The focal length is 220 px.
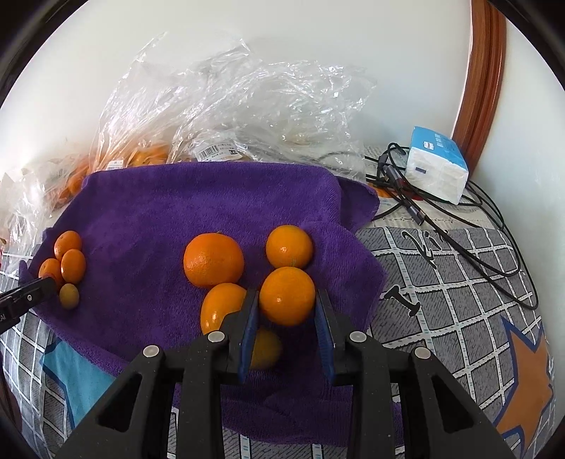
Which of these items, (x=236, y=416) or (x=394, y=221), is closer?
(x=236, y=416)

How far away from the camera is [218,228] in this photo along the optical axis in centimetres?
19.2

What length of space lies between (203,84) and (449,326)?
0.40m

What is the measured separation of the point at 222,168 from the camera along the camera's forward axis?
0.687 ft

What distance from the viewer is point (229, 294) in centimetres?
12.1

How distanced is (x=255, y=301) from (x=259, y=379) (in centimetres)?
5.6

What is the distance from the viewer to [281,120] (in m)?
0.26

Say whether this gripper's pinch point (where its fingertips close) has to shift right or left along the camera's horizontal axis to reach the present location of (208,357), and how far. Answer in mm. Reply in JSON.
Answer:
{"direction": "left", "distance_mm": 26}

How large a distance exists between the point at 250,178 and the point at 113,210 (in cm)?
18.7

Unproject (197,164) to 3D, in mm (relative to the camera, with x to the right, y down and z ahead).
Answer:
(-95, -81, 210)

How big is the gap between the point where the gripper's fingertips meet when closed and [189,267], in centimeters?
6.8

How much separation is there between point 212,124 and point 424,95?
371 millimetres

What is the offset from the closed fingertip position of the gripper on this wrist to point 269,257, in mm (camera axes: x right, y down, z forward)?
(-13, -25, 27)

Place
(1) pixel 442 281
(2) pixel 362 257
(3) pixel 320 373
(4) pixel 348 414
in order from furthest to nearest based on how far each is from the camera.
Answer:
(1) pixel 442 281, (2) pixel 362 257, (3) pixel 320 373, (4) pixel 348 414

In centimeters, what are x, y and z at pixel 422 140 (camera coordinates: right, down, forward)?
(19.1, -14.1, 24.1)

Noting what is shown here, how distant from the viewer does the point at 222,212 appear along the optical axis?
0.21m

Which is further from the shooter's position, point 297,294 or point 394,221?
point 394,221

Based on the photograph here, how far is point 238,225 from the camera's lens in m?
0.20

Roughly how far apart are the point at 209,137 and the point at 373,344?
0.27 m

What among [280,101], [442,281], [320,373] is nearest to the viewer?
[320,373]

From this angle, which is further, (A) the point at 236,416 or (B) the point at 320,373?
(B) the point at 320,373

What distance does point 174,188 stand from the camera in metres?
0.22

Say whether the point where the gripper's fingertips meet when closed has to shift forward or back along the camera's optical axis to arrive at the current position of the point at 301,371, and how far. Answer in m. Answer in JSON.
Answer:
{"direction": "back", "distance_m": 0.018}

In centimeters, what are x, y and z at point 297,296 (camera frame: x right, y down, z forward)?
(0.5, 2.5, 9.6)

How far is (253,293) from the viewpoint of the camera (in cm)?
10.6

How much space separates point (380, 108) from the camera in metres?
0.30

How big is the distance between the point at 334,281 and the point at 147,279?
0.488 feet
